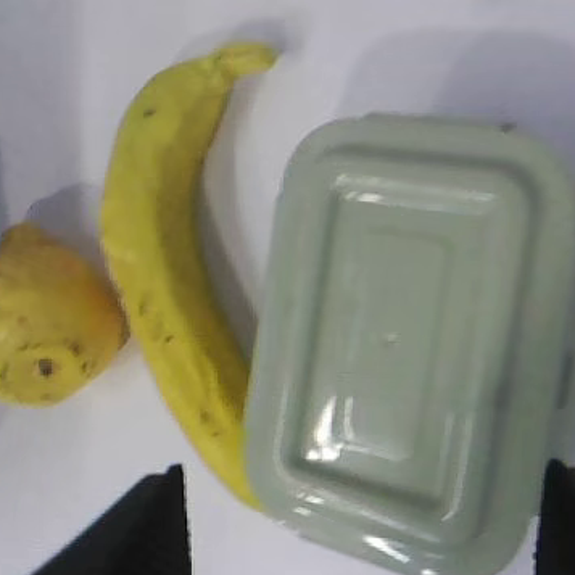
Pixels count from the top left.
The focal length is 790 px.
what's the side-to-side gap from the fingers to the lid at pixel (414,347)
(Unit: inches) Positive means right. +0.8
Find the left/right offset of the banana at pixel (166,129) relative to the tips of the gripper. (Unit: inches) Positive means right. -2.9
fingertips to the fruit at pixel (34,322) under 20 in? yes
As seen by the hand camera, should the hand move up or down to line up on the banana at pixel (166,129)? up
